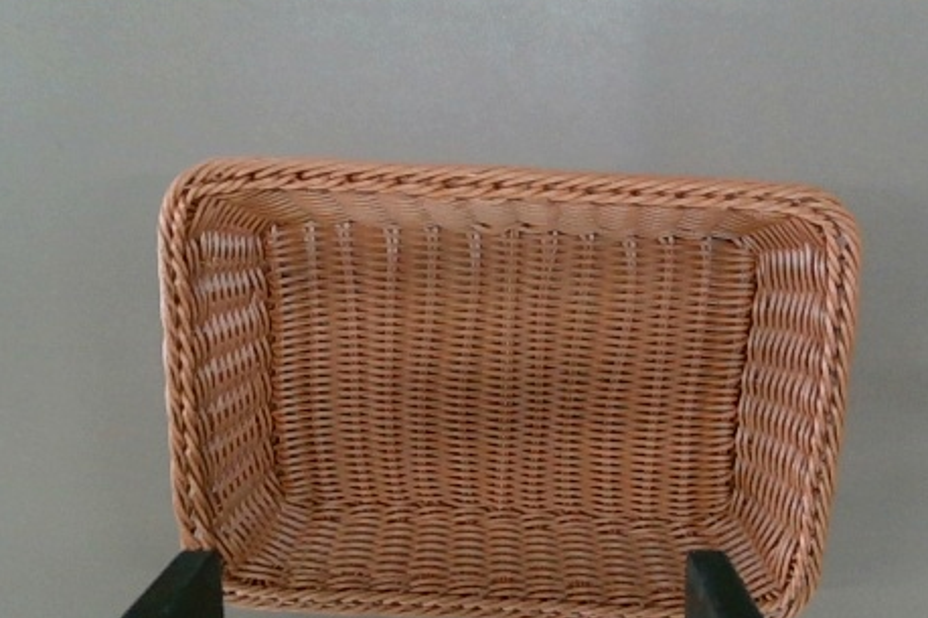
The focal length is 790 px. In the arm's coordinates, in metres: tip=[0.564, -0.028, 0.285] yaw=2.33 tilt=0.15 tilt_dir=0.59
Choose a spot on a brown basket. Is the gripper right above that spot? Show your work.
Brown basket: at (473, 392)
Spot straight below the gripper: (499, 261)
Gap right in the image ≈ -0.016 m
Gap up in the image ≈ -0.078 m
Image right, in the arm's axes = (cos(yaw), sin(yaw)) = (cos(2.33), sin(2.33)) = (-0.688, 0.725)
Image up, in the arm's axes = (-sin(yaw), cos(yaw)) = (-0.725, -0.688)
Move = gap right × image right + gap up × image up = -0.016 × (-0.688, 0.725) + (-0.078) × (-0.725, -0.688) = (0.068, 0.042) m
New position = tip + move = (0.564, -0.028) + (0.068, 0.042) = (0.632, 0.014) m
Length of the move = √(0.068² + 0.042²) = 0.080 m
Lined up (within 0.02 m)? 0.080 ≥ 0.02, so no
